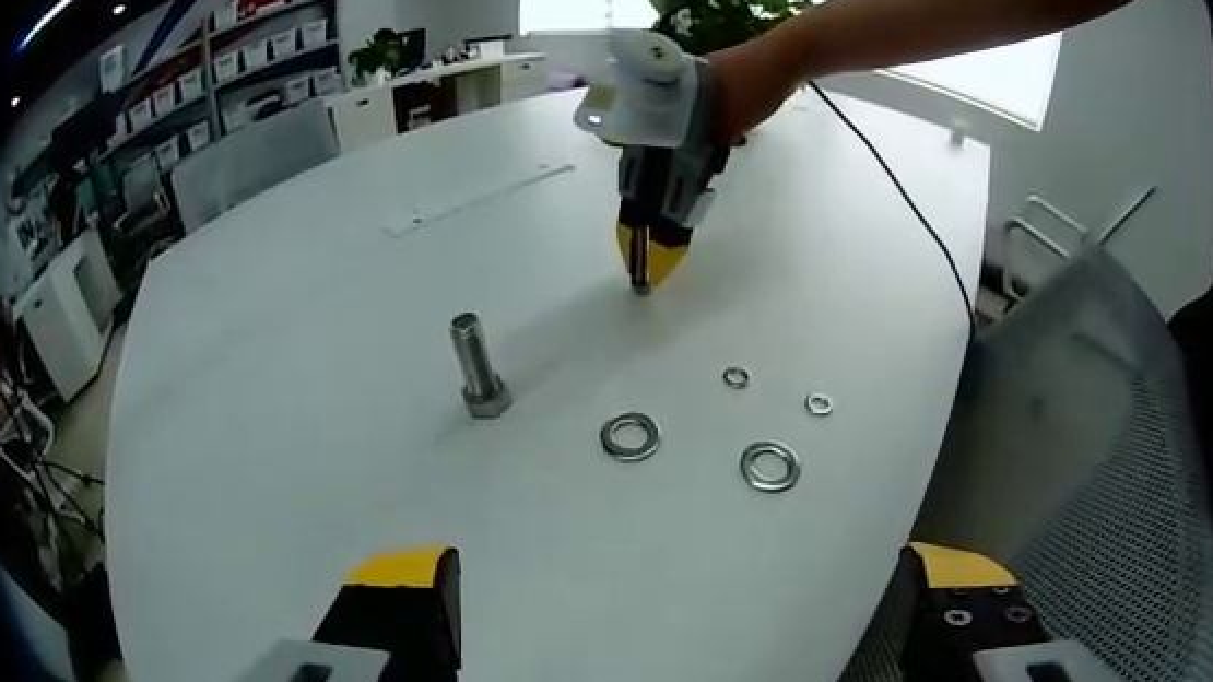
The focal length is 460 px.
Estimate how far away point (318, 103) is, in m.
0.758
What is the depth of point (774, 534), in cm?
22.5
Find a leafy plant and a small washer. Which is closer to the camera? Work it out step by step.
Leafy plant: at (707, 16), depth ≈ 74.3 cm
Small washer: at (628, 453), depth ≈ 26.0 cm
Compare the depths: 26.0 < 74.3
Closer to the camera: small washer
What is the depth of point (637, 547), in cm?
21.7
